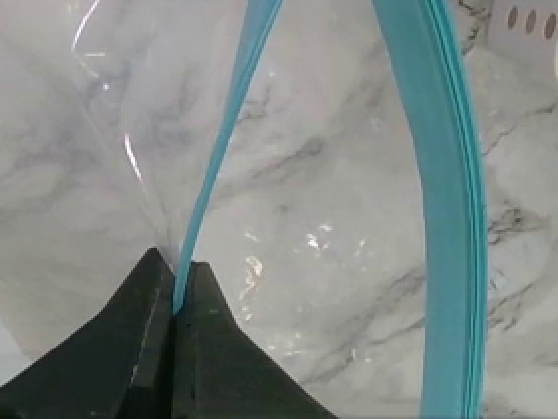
- Based on this photo, what's the distance between the spot at pixel [82, 86] and the spot at pixel [360, 219] (centimetres)?
= 12.6
- Based on this photo, what's the distance between the spot at pixel [179, 185] and the spot at pixel [64, 235] (centimetres)?
= 5.1
- Based on this photo, what's the distance between the spot at pixel [24, 193] and the spot at pixel [245, 221] (centimetres)?
= 9.0
- Is the separation between the spot at pixel [245, 221] and the camera under 16 cm? True or false?
= false
- What's the depth to the spot at pixel [24, 193] (centimetres)?
= 30.1
- the spot at pixel [312, 326] vs the spot at pixel [82, 86], which is further away
= spot at pixel [312, 326]
- What is the depth value of the spot at pixel [64, 235] (centimetres)?
= 30.9
